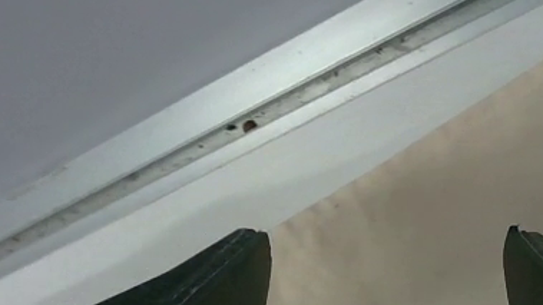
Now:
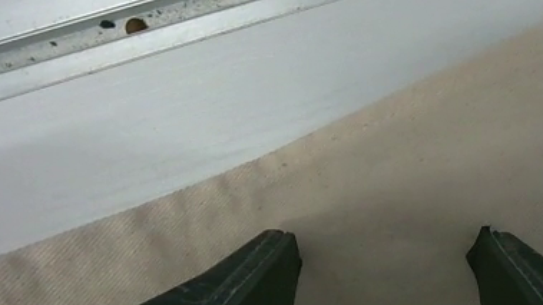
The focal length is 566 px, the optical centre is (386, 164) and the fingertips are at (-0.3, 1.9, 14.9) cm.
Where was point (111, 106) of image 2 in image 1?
[236, 186]
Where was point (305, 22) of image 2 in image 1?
[357, 107]
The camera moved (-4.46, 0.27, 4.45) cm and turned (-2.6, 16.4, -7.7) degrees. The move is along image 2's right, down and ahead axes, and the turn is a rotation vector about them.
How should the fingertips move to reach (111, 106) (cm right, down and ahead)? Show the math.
Same point in image 1: (236, 186)
Lens distortion: small
Without the rotation = (236, 186) rotated by (2.6, -16.4, 7.7) degrees = (43, 127)
Disparity in x = 43 - 111 = -68 px
Pixels from centre = 43 - 386 = -343 px
Depth = (focal length · move right - pixels from centre · move ahead) / disparity = (566 · (-4.46) - (-343) · 4.45) / (-68) = (-2524.36 - (-1526.35)) / (-68) = -998.01 / (-68) = 14.7 cm
Right of the camera = (x - centre x) · depth / focal length = (111 - 386) · 14.7 / 566 = -7.1 cm
Down from the camera = (y - centre y) · depth / focal length = (106 - 164) · 14.7 / 566 = -1.5 cm
From the fingertips = (right, down, depth) - fingertips = (-7.1, -1.5, 14.7) - (-0.3, 1.9, 14.9) = (-6.8, -3.4, -0.2) cm
Between the fingers? no
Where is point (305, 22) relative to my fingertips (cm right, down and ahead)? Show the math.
Same point in image 1: (357, 107)
Lens distortion: small
Without the rotation = (357, 107) rotated by (2.6, -16.4, 7.7) degrees = (198, 62)
Disparity in x = 198 - 305 = -107 px
Pixels from centre = 198 - 386 = -188 px
Depth = (focal length · move right - pixels from centre · move ahead) / disparity = (566 · (-4.46) - (-188) · 4.45) / (-107) = (-2524.36 - (-836.6)) / (-107) = -1687.76 / (-107) = 15.8 cm
Right of the camera = (x - centre x) · depth / focal length = (305 - 386) · 15.8 / 566 = -2.3 cm
Down from the camera = (y - centre y) · depth / focal length = (22 - 164) · 15.8 / 566 = -4.0 cm
From the fingertips = (right, down, depth) - fingertips = (-2.3, -4.0, 15.8) - (-0.3, 1.9, 14.9) = (-2.0, -5.9, 0.9) cm
Between the fingers? no
